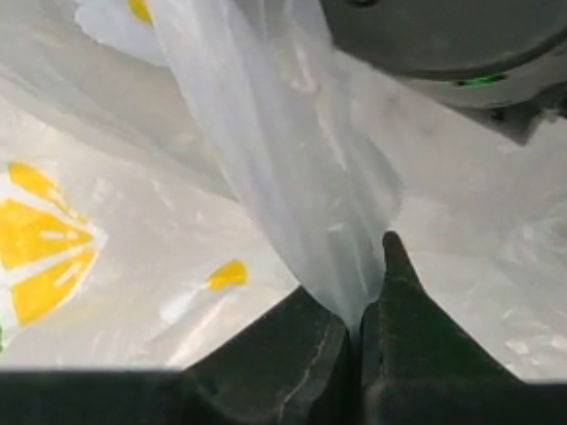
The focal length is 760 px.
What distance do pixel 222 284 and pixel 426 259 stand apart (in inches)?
3.08

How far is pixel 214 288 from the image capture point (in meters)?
0.300

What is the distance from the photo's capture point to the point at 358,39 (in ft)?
0.358

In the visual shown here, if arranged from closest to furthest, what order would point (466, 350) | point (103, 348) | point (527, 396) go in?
point (527, 396) < point (466, 350) < point (103, 348)

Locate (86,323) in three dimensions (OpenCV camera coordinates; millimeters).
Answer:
(-74, 42, 311)

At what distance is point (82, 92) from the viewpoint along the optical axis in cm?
27.2

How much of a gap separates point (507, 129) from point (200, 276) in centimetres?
15.3

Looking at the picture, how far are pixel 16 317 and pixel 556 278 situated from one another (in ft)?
0.685

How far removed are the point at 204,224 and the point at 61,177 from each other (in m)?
0.057

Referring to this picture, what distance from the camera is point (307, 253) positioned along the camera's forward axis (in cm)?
11.4

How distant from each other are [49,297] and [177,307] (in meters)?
0.049

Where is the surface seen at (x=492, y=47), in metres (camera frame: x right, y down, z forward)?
(0.029, -0.023, 0.102)

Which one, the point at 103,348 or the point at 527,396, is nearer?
the point at 527,396

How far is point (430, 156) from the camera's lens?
11.11 inches

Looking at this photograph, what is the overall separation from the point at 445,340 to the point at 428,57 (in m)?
0.040

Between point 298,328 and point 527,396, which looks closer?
point 527,396

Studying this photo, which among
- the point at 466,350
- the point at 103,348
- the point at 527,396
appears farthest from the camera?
the point at 103,348

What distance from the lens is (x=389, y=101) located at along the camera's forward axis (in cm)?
28.2

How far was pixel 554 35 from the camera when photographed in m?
0.099

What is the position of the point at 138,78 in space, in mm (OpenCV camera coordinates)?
(-48, -46, 267)

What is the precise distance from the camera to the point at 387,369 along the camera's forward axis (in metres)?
0.082

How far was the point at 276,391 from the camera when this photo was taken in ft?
0.255
